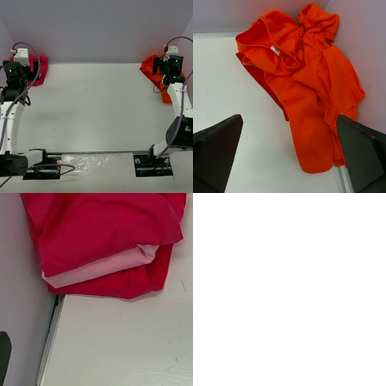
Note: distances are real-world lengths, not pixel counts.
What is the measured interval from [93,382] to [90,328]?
8.3 cm

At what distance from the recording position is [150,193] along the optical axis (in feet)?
1.507

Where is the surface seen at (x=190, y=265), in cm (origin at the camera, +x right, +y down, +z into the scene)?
(15.0, -3.8, 51.1)

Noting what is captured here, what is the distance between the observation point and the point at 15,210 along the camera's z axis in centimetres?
45.5

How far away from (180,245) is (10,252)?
0.875 ft

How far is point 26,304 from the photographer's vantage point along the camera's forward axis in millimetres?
497

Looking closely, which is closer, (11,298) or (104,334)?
(11,298)

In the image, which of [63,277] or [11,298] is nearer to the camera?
[11,298]

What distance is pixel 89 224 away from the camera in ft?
1.526

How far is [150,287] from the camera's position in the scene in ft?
1.605

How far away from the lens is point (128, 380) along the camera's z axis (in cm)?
46.4

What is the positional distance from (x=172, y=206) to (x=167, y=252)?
7.2 cm

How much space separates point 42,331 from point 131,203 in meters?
0.246

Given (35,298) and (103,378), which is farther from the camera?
(35,298)

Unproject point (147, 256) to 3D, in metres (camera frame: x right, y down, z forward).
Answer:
(0.075, -0.049, 0.478)

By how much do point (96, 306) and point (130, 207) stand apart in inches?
6.54

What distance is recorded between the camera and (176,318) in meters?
0.481

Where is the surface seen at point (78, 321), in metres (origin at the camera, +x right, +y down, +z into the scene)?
(-0.027, 0.052, 0.526)

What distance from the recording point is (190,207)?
554mm

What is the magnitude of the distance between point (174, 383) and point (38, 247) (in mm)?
275

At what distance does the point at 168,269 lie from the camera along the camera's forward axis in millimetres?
517
